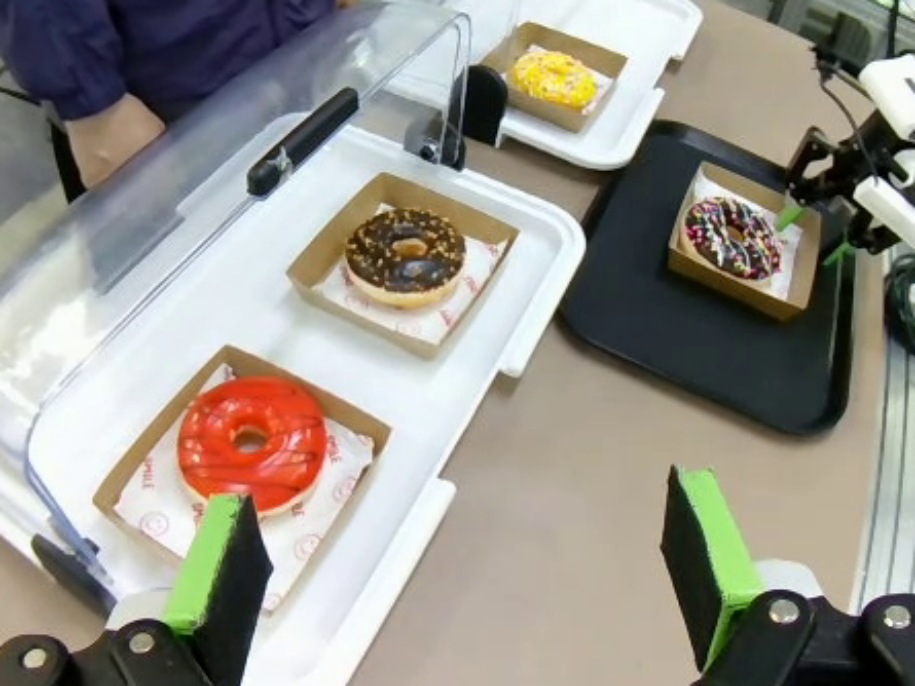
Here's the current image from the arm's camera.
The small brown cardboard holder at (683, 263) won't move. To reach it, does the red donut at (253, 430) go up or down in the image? Up
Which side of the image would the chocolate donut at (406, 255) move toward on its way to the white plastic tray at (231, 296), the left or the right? Left
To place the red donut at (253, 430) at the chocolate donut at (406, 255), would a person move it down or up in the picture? Up
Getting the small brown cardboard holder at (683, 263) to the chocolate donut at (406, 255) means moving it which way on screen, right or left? Left
